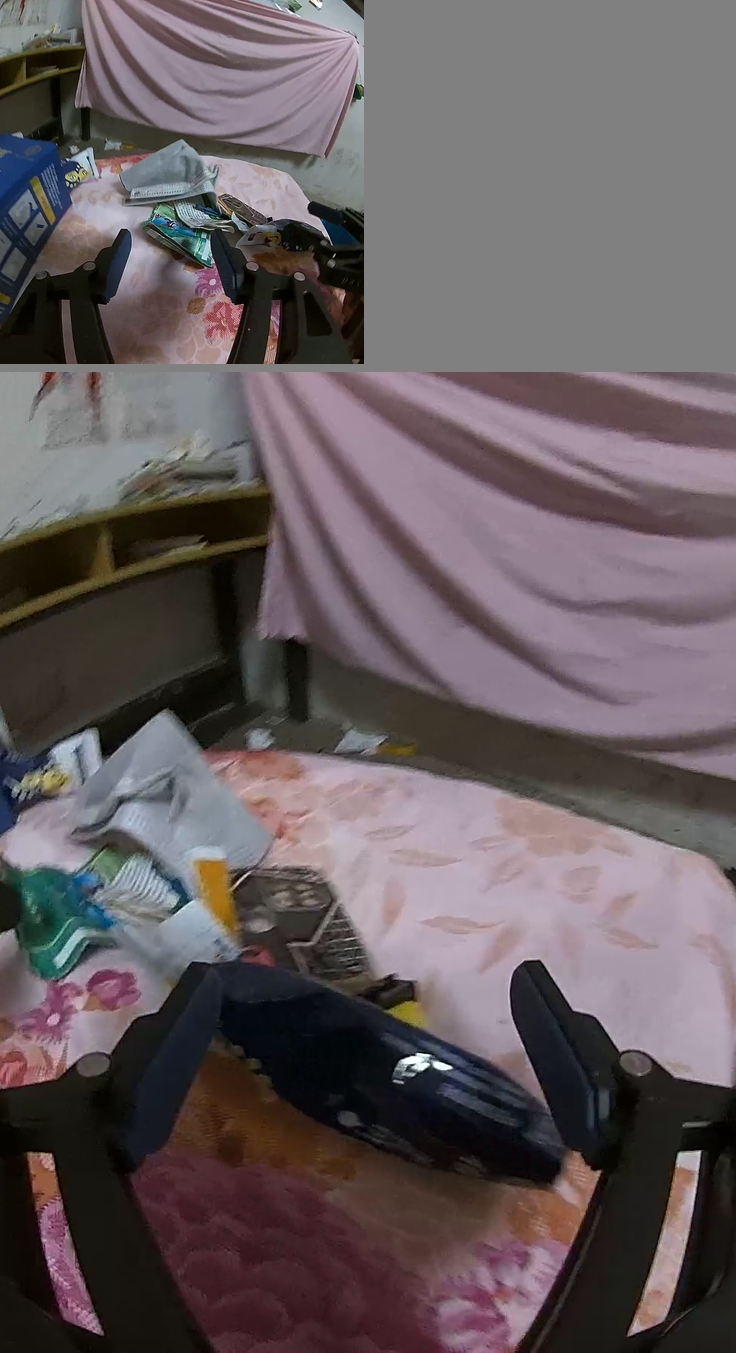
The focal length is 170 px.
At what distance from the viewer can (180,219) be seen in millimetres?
177

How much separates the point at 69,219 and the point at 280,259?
238 mm

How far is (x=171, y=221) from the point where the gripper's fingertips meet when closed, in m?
0.047

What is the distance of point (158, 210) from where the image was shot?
7.07 inches

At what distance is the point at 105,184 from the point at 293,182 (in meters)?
0.360

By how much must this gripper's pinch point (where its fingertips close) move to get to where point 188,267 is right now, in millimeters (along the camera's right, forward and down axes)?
(17, 9, 35)

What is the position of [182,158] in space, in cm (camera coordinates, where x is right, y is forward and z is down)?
(0.1, 17.5, -2.3)

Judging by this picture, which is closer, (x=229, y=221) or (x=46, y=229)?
(x=46, y=229)

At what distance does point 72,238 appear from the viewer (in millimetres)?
128

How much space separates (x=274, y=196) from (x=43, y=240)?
331 millimetres

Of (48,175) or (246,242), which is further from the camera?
(246,242)

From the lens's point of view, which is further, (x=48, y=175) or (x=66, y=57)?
(x=66, y=57)

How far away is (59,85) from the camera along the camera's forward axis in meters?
0.874

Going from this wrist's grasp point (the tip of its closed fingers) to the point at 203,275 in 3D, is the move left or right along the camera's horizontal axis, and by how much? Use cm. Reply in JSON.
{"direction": "right", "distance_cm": 3.0}

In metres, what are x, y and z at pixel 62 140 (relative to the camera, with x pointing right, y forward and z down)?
(-0.927, 1.085, -0.342)

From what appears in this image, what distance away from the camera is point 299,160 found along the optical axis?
1127 millimetres

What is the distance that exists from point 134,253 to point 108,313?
5.8 cm

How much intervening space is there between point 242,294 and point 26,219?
144mm

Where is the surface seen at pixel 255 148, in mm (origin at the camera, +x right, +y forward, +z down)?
(524, 1126, -240)

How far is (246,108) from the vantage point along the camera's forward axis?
0.898m

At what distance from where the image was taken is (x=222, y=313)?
4.24 inches

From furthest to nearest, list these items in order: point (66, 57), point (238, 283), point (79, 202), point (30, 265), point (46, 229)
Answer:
point (66, 57)
point (79, 202)
point (46, 229)
point (30, 265)
point (238, 283)

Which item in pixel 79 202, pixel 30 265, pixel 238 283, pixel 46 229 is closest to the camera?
pixel 238 283

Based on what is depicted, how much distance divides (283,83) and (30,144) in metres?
1.154

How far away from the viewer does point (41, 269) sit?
0.095 meters

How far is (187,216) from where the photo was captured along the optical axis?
181 mm

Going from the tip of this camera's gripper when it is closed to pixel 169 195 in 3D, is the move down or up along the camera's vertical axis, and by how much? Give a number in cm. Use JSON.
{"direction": "up", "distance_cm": 2.7}
